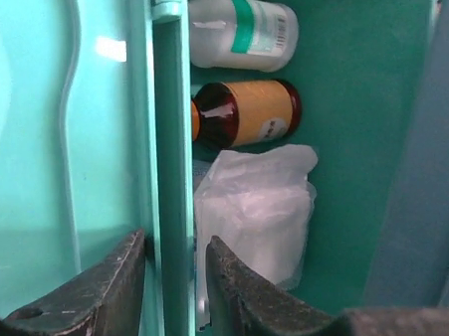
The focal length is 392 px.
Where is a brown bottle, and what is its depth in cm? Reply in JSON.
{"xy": [251, 115], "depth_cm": 22.5}
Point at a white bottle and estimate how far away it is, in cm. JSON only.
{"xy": [246, 30], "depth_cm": 21.7}
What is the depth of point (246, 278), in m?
0.097
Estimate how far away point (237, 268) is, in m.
0.105
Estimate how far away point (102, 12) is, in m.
0.127
